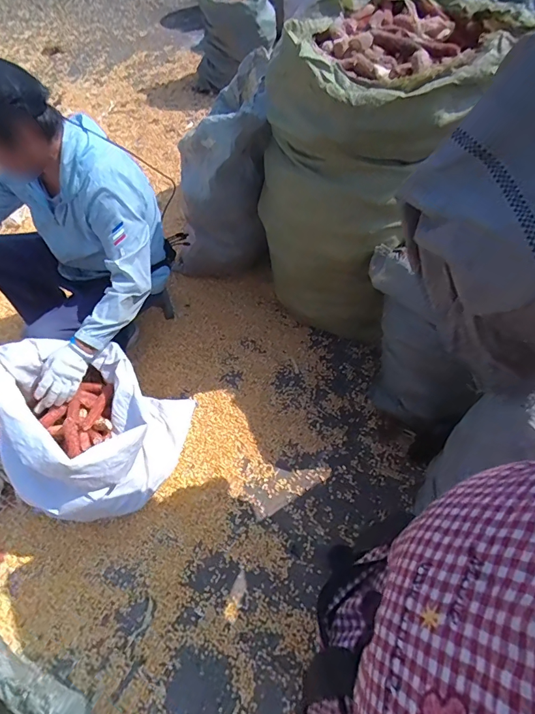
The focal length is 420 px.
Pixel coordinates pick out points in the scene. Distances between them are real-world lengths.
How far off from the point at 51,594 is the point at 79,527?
182 millimetres

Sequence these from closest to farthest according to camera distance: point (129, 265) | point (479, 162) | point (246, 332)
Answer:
point (479, 162)
point (129, 265)
point (246, 332)

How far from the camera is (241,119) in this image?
1135 millimetres

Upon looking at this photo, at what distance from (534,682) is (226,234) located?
1519 mm

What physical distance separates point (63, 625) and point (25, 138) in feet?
4.176

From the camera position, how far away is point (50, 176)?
3.507ft

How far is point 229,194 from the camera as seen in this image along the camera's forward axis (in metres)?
1.359

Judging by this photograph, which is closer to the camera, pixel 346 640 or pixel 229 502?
pixel 346 640

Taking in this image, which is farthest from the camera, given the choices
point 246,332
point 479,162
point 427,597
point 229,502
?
point 246,332

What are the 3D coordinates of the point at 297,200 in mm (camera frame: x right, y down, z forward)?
(83, -442, 1151)

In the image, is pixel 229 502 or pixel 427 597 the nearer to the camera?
pixel 427 597

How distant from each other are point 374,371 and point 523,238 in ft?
4.036

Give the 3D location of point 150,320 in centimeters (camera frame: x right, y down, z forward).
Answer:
(-47.9, -15.4, 168.2)

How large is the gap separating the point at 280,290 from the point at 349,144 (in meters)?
0.679

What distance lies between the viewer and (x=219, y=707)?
111.1 centimetres

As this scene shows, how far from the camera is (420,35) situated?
1.043 m

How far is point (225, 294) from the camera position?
1.778 metres

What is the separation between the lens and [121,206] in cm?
104.6

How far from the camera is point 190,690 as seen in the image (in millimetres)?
1127

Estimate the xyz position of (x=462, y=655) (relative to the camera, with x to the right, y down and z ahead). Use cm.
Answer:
(9.6, 14.6, 22.3)

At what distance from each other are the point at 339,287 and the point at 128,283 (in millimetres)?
672

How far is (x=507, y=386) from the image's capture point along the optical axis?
0.719 meters

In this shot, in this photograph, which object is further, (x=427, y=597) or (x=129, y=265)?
(x=129, y=265)
